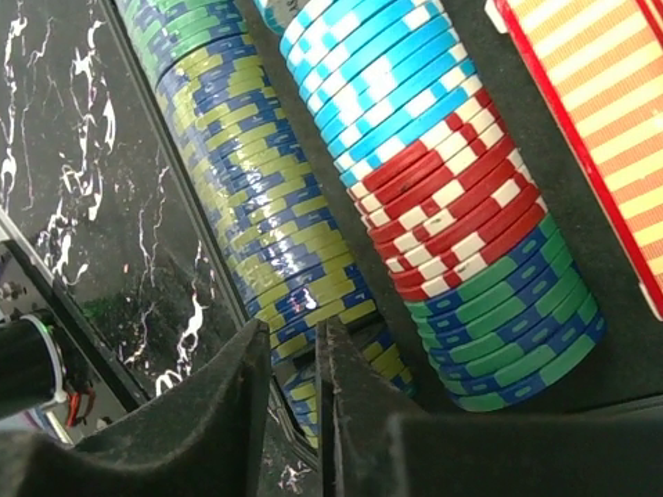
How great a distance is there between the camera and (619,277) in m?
0.111

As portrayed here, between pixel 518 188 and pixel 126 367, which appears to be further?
pixel 126 367

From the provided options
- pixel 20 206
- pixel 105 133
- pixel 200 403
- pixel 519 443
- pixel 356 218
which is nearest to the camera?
pixel 519 443

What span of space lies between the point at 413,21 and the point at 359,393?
0.074 m

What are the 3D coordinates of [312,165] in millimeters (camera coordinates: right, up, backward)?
(-5, 22, -157)

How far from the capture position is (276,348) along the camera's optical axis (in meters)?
0.157

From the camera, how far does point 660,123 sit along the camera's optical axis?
3.70 inches

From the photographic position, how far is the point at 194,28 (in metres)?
0.160

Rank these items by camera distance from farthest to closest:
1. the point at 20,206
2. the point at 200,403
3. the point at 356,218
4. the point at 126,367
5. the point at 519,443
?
the point at 20,206, the point at 126,367, the point at 356,218, the point at 200,403, the point at 519,443

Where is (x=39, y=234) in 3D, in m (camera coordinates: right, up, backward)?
(-0.204, 0.010, -0.413)

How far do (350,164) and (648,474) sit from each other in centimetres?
10.2

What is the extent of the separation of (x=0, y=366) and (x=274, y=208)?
0.306 meters

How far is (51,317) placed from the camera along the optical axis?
0.412 metres

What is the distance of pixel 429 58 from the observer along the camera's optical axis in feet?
0.391

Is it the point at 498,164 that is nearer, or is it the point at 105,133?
the point at 498,164

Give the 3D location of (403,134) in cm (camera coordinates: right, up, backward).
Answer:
(1.4, 2.2, -11.9)

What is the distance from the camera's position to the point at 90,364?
1.287 feet

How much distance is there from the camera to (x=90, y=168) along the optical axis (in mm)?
343

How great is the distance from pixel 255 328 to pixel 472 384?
53mm

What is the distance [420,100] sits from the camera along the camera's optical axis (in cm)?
11.8

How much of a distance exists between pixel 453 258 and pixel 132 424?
0.066m

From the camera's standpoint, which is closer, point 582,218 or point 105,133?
point 582,218

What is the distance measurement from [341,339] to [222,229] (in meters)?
0.052
